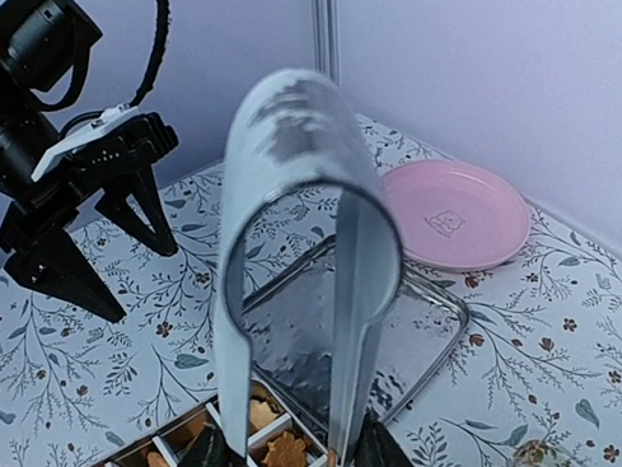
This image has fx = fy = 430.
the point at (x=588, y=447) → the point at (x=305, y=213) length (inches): 16.0
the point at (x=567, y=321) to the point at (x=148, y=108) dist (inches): 23.9
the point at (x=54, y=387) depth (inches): 14.0
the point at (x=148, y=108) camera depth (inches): 23.1
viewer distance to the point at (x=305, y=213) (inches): 21.1
